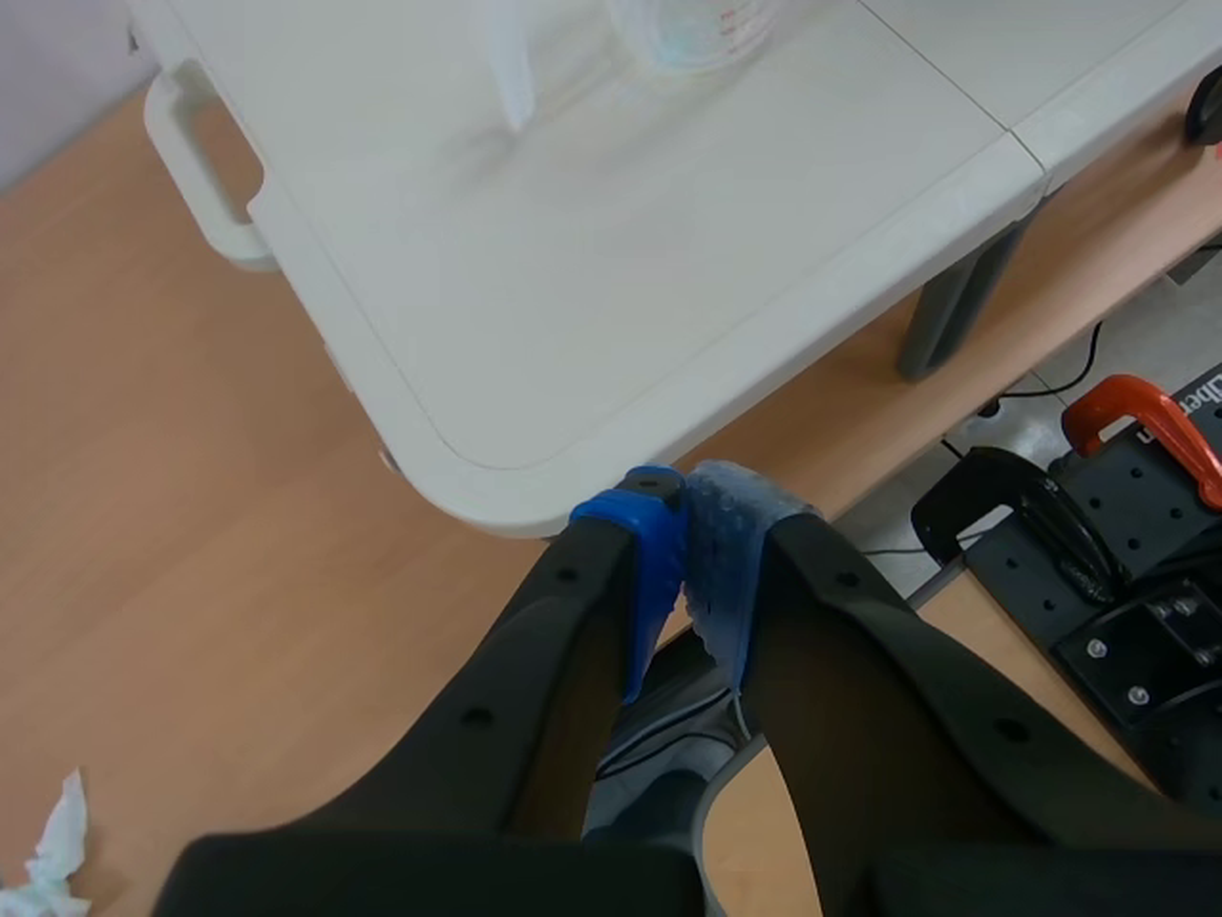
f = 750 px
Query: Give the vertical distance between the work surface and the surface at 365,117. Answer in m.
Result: It's 0.221 m up.
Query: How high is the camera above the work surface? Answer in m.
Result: The camera is at 0.494 m.
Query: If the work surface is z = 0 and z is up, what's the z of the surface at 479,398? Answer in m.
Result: It's 0.223 m up.
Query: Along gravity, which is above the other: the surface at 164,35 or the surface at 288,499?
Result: It's the surface at 164,35.
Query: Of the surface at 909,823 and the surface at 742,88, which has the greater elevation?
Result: The surface at 909,823 is higher.
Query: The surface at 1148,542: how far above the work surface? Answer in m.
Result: It's 0.025 m up.
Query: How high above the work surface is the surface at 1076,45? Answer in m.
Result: It's 0.220 m up.
